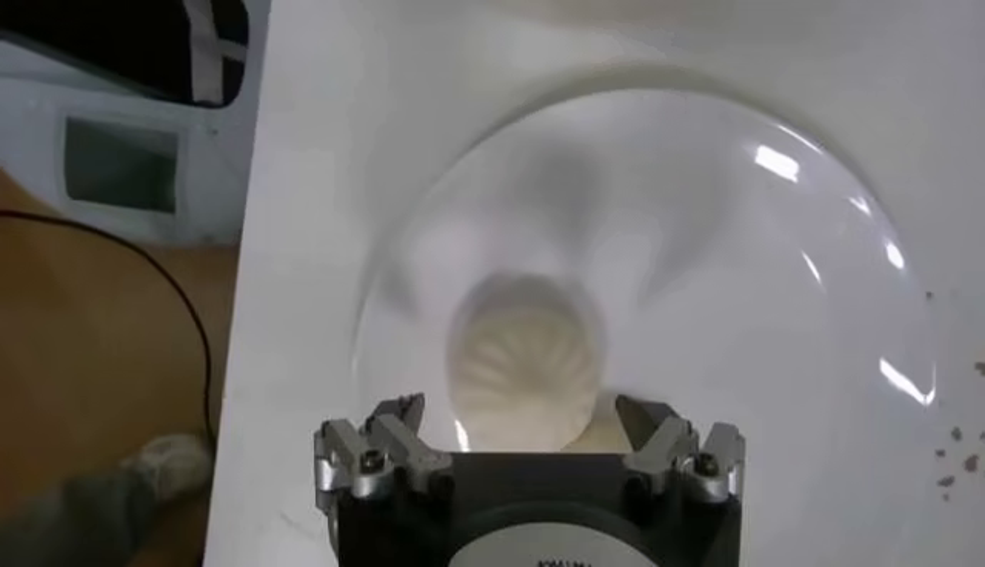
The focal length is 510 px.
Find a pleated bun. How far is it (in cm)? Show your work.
Pixel: (527, 362)
Edges: (450, 379), (599, 379)
Size in pixels = 599 - 450 = 149 px
Actual size: about 7.4 cm
Depth = focal length * actual size / size in pixels = 510 * 7.4 / 149 = 25.3 cm
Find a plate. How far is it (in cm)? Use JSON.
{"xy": [802, 276], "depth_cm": 28.5}
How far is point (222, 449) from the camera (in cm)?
28.1
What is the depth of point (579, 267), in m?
0.279
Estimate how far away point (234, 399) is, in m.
0.280
